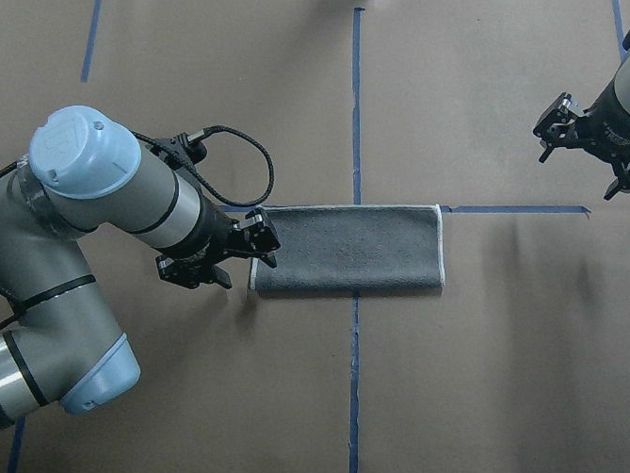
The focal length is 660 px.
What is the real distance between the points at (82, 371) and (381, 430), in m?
0.354
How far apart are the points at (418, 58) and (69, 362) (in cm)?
66.6
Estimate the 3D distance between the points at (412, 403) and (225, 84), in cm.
54.2
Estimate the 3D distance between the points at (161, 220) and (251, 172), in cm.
32.1
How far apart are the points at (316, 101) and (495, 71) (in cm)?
27.0
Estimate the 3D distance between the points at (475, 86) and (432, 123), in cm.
9.5
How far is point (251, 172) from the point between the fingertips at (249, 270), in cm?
16.3
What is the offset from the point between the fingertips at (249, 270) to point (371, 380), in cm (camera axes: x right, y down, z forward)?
15.5, 13.6, -1.7
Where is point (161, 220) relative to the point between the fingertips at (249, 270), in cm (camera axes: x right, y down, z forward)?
-4.1, -4.2, -22.0
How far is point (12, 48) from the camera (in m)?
0.985
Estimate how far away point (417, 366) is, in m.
0.819
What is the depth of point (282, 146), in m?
0.934
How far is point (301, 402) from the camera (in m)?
0.804
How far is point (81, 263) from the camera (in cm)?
60.0
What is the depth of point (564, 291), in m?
0.860
